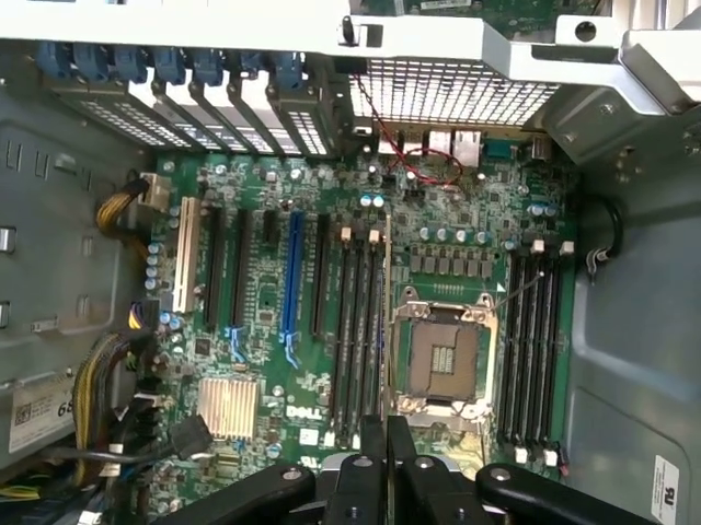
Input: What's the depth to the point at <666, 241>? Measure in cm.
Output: Looks like 21.8 centimeters.
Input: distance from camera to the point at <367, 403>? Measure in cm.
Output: Somewhere near 32.1 centimeters.
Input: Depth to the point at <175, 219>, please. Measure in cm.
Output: Approximately 32.8 centimeters.
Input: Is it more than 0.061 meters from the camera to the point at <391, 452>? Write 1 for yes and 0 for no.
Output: 1
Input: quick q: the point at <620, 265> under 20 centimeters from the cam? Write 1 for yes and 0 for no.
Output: 0
